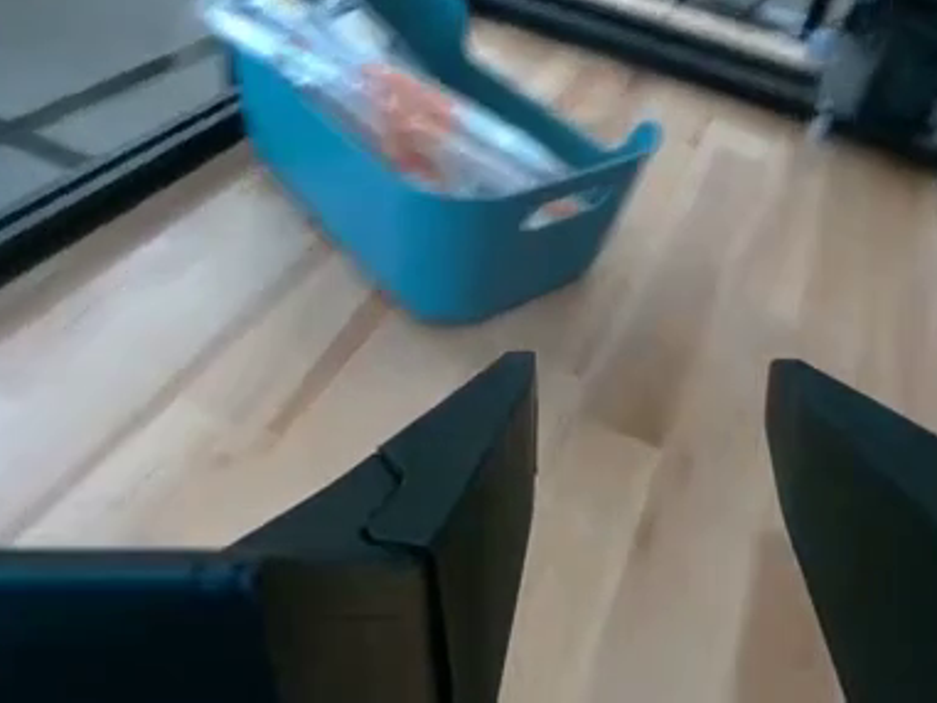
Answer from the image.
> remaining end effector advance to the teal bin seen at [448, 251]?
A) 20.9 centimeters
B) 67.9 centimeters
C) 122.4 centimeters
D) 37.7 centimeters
A
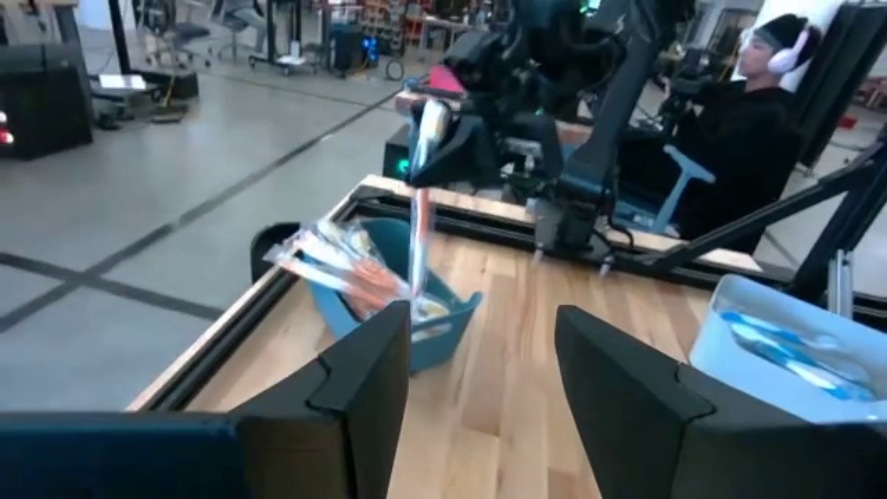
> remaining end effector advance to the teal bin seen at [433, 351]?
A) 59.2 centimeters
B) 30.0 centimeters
B
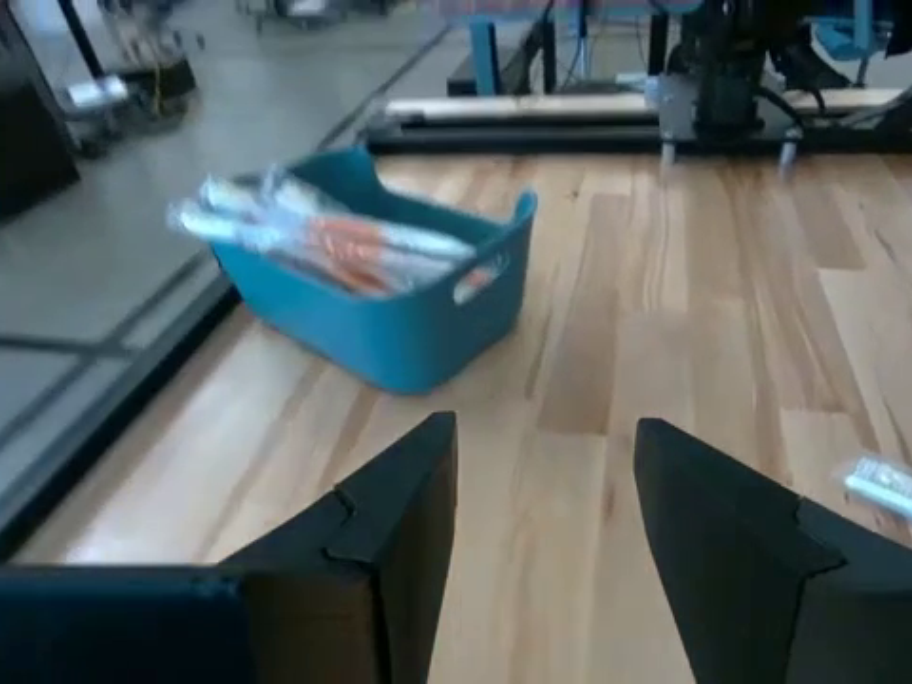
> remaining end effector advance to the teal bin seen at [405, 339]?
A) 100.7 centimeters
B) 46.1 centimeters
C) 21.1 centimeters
C
